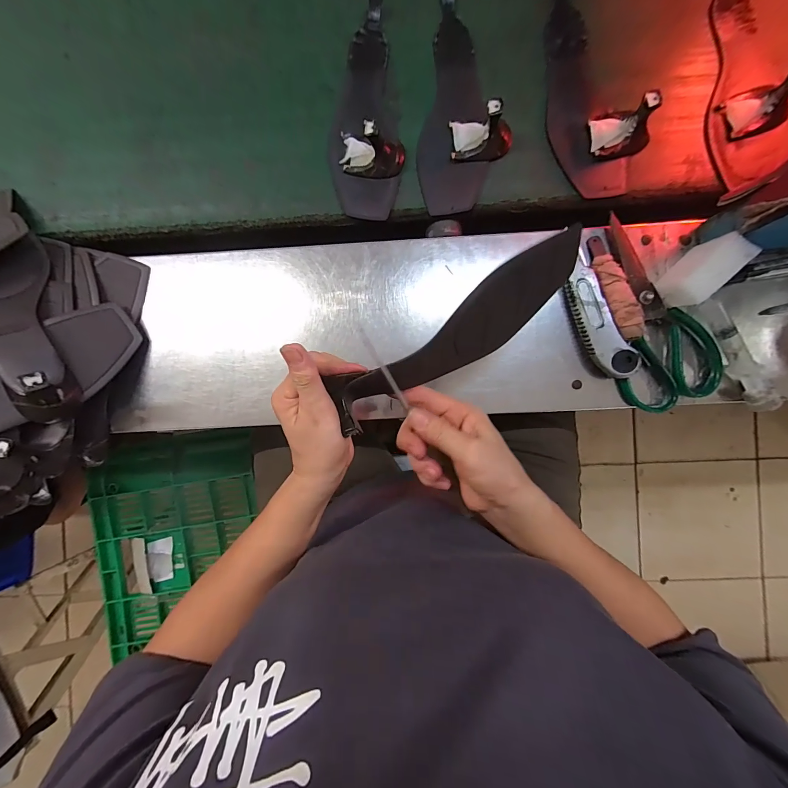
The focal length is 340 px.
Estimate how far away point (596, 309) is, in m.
0.341
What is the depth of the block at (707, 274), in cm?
33.0
